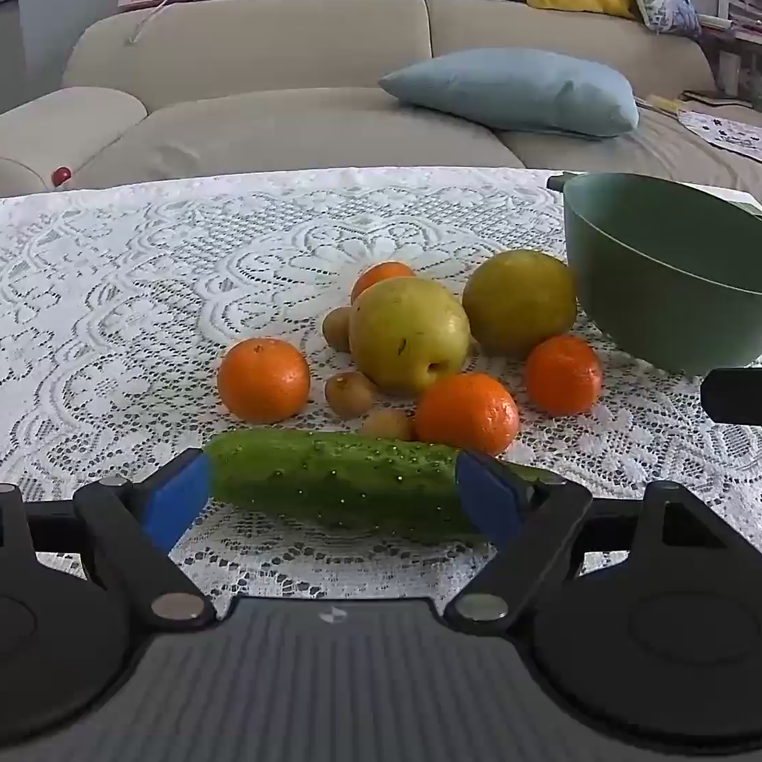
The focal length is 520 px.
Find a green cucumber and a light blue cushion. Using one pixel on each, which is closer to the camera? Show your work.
Green cucumber: pixel (396, 488), depth ≈ 19.0 cm
Light blue cushion: pixel (495, 88), depth ≈ 76.3 cm
Compare the depths: 19.0 < 76.3
Closer to the camera: green cucumber
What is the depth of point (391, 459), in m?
0.197
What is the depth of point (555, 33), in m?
1.155
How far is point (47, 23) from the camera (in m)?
1.224
